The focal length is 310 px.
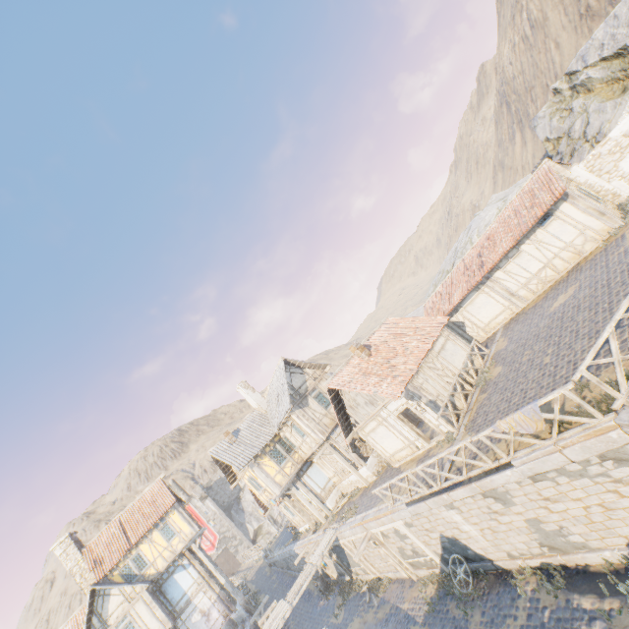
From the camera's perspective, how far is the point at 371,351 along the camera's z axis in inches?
733

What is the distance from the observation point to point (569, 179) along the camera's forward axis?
55.6 feet

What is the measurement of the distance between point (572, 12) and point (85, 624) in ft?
246

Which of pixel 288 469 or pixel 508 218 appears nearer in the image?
pixel 508 218

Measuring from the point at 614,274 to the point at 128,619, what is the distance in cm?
3495

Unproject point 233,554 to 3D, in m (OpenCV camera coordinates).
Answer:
(-13.78, 40.83, 53.44)

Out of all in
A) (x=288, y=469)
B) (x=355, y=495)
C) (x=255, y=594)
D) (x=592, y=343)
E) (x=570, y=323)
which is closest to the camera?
(x=592, y=343)

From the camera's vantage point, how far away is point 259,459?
23141 mm

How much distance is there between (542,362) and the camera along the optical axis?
11945 millimetres

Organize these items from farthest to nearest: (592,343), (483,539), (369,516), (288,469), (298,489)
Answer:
(298,489) > (288,469) > (369,516) > (483,539) > (592,343)

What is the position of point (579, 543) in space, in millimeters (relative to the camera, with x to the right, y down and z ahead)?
(7474, 6476, 8875)

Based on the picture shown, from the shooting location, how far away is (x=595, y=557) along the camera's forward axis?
28.4 ft

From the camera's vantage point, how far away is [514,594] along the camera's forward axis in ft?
33.6

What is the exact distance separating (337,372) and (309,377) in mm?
6336

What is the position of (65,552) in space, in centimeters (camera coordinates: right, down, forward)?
(-1968, 1883, 2484)

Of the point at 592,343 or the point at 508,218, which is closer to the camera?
the point at 592,343

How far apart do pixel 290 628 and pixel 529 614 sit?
2228 cm

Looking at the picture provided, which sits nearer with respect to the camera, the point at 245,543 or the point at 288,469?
the point at 288,469

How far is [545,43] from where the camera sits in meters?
42.4

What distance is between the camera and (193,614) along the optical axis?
2353 cm

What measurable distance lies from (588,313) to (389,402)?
8.89 metres

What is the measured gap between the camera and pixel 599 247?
15281 mm

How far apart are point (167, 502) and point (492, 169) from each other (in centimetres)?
8619
